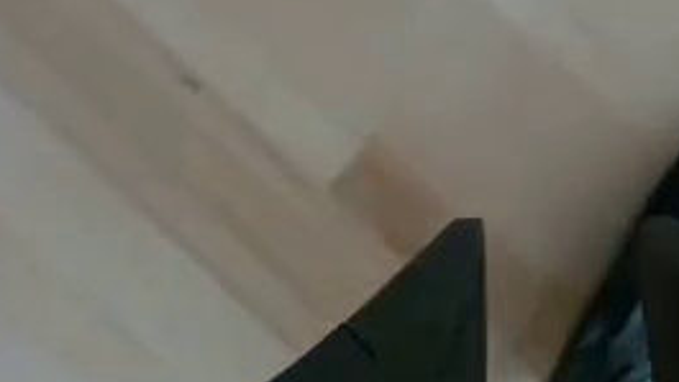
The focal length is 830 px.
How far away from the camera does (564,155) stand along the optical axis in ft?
0.433

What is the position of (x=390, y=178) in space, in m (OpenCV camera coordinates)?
(0.009, -0.002, 0.140)

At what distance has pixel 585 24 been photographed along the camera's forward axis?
128mm

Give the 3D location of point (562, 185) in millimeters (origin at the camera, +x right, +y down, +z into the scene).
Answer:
(36, -1, 133)

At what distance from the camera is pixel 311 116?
0.465ft

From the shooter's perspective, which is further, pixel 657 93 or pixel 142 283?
pixel 142 283

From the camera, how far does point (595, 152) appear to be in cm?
13.1

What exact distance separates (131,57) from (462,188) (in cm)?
5.9

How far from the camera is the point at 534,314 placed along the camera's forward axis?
5.41 inches

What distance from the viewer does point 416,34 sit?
0.443 feet

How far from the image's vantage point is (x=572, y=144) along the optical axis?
0.431 ft

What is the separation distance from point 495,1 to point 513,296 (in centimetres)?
4.8

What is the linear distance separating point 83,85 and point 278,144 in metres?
0.035

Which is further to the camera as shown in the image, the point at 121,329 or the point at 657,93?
the point at 121,329

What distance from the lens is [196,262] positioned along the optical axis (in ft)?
0.495

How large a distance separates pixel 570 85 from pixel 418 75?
0.081ft

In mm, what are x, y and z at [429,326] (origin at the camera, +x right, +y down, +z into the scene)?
(8, 12, 76)

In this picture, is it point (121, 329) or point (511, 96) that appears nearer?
point (511, 96)

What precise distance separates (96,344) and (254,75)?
0.181ft

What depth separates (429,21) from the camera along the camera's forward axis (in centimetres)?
13.4

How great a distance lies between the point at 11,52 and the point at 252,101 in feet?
0.139
